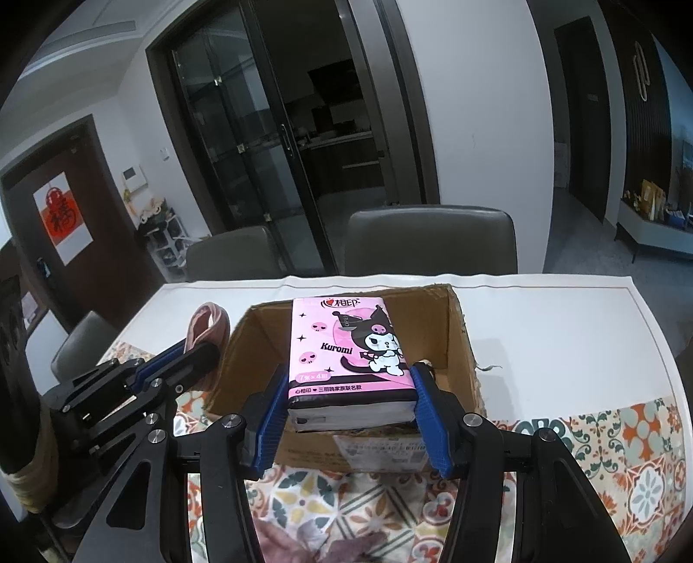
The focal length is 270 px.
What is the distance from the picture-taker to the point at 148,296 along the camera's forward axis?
5.644ft

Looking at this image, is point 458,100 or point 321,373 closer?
point 321,373

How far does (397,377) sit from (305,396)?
3.6 cm

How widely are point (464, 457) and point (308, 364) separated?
0.227 feet

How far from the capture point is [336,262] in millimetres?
1866

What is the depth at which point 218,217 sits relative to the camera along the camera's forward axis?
67.74 inches

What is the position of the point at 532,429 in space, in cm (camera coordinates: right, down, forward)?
(21.8, 15.7, 23.7)

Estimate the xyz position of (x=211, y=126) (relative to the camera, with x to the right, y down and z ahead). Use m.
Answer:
(-0.885, -1.097, 1.271)

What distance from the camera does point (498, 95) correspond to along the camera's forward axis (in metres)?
0.741

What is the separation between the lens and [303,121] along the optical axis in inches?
120.69

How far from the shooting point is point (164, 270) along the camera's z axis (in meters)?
1.826

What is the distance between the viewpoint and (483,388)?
0.994ft

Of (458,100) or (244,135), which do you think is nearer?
(458,100)

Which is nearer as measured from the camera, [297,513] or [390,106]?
[297,513]

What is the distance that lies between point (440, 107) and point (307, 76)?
8.900 ft

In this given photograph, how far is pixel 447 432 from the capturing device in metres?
0.069

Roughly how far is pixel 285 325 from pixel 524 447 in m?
0.283

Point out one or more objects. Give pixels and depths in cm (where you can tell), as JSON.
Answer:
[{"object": "pink tissue pack", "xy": [347, 351], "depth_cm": 10.9}, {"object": "pink cloth", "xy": [208, 325]}]
